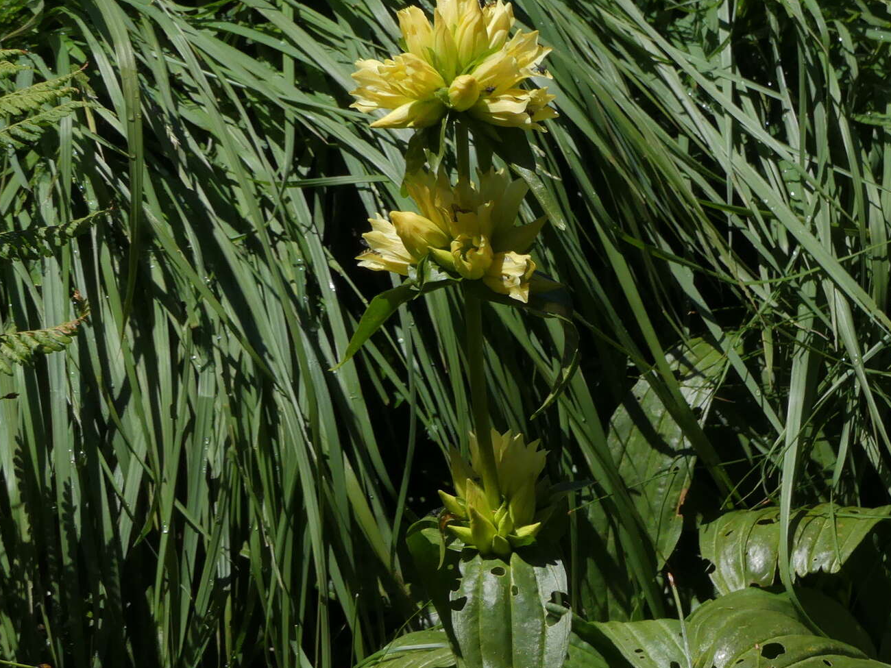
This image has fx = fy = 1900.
Query: Would you mind estimating how wide the thick green stem is? Answer in centimeters. Just the number.
Result: 0.8
Query: For this image, determine the depth of the thick green stem. Answer in centimeters. Just the number.
Result: 87.1
Query: What's the distance to the broad green leaf at (x=512, y=653) from the camera position? Answer in centimeters. Just the number.
Result: 87.8
